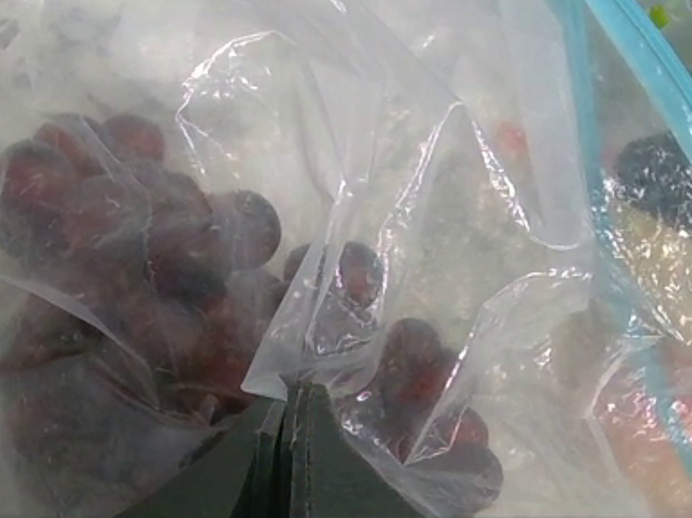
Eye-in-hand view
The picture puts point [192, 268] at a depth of 16.7 cm.
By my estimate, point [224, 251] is 17.0 cm from the camera.
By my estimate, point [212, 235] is 17.1 cm from the camera.
